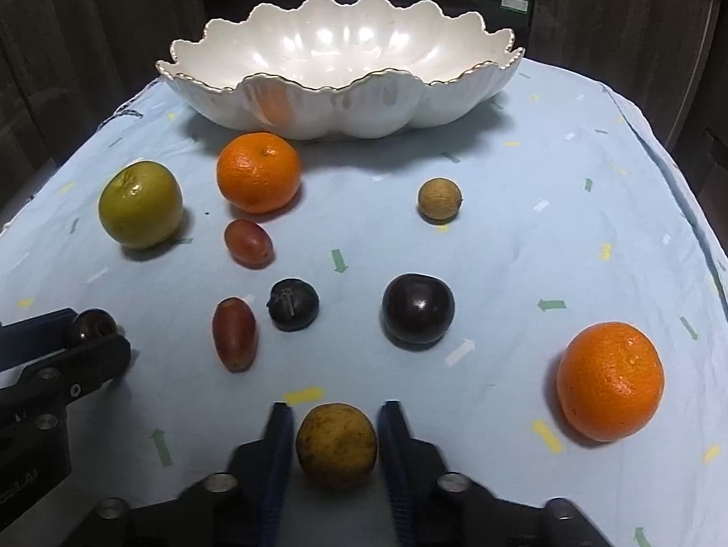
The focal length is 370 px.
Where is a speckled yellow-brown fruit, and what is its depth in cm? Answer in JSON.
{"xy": [337, 437], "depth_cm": 10.3}
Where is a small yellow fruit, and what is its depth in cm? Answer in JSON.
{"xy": [141, 206], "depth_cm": 15.9}
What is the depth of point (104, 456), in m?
0.12
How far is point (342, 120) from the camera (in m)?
0.18
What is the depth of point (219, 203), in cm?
20.2
